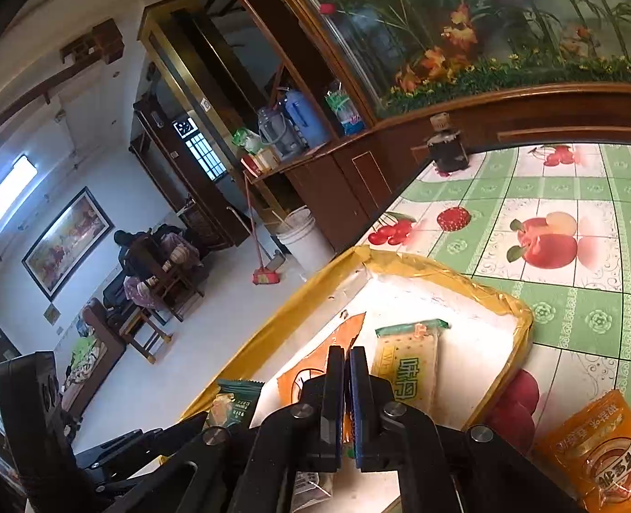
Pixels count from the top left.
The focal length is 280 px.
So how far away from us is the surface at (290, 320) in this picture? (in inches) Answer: 10.3
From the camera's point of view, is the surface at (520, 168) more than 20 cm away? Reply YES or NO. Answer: YES
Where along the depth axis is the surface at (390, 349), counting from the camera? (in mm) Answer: 191
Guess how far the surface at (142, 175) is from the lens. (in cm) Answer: 409.7
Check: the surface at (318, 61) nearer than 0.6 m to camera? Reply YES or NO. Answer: NO
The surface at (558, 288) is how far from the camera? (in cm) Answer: 15.8
